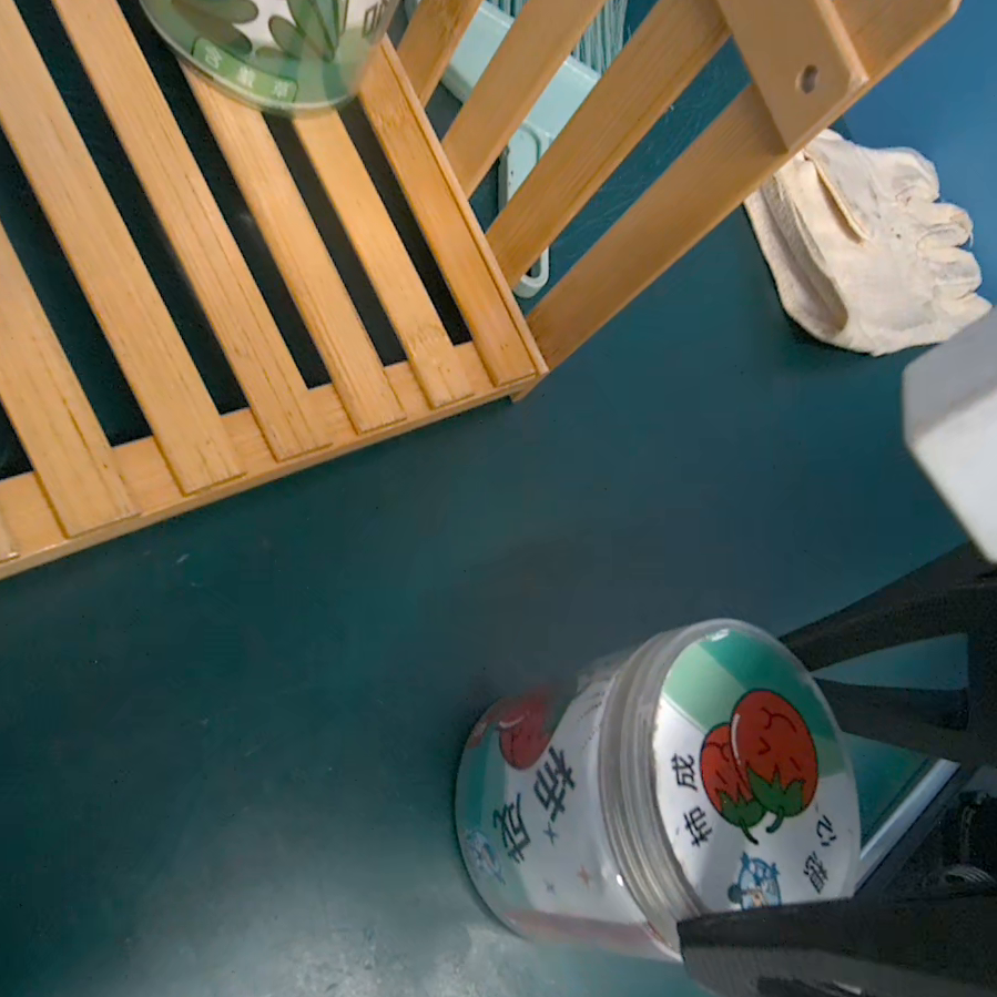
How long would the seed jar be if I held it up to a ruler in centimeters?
11
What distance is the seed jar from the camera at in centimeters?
17
